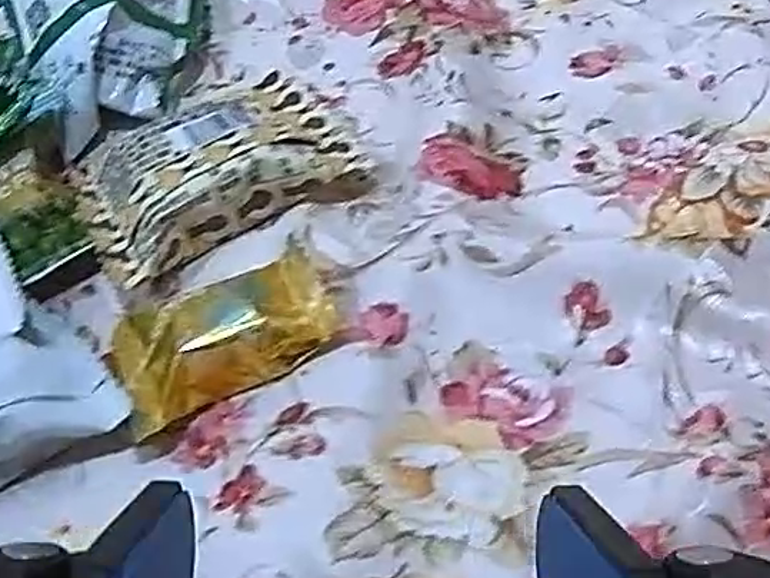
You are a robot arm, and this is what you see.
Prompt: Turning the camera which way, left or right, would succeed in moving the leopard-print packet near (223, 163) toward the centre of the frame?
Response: Left.

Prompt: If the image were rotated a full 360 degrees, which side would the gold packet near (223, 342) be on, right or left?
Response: Left.

